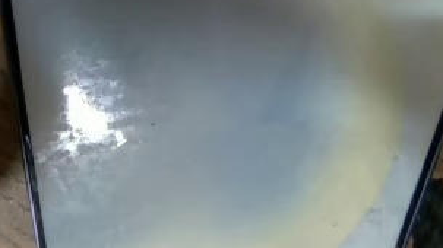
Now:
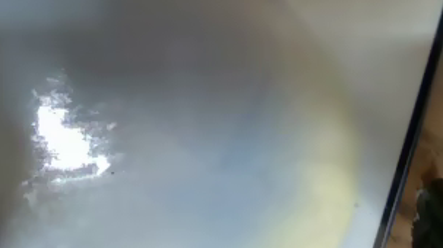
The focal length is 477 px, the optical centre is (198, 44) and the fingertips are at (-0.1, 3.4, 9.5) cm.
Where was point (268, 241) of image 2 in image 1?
[305, 192]
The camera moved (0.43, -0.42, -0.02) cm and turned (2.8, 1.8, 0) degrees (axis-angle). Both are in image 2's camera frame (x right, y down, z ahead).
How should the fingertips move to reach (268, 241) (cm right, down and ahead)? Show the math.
Same point in image 1: (305, 192)
Lens distortion: small
Corrected for the turn = (305, 192) rotated by (-2.8, -1.8, 0) degrees = (291, 217)
Parallax in y = 217 - 241 = -24 px
Pixels from centre = 217 - 44 = 173 px
Depth = (focal length * move down - pixels from centre * move ahead) / parallax = (477 * (-0.42) - 173 * (-0.02)) / (-24) = (-200.34 - (-3.46)) / (-24) = -196.88 / (-24) = 8.2 cm
Right of the camera = (x - centre x) * depth / focal length = (268 - 198) * 8.2 / 477 = 1.2 cm
Down from the camera = (y - centre y) * depth / focal length = (241 - 44) * 8.2 / 477 = 3.4 cm
Offset = (right, down, depth) - fingertips = (1.2, 3.4, 8.2) - (-0.1, 3.4, 9.5) = (1.3, 0.0, -1.3) cm
Between the fingers? yes
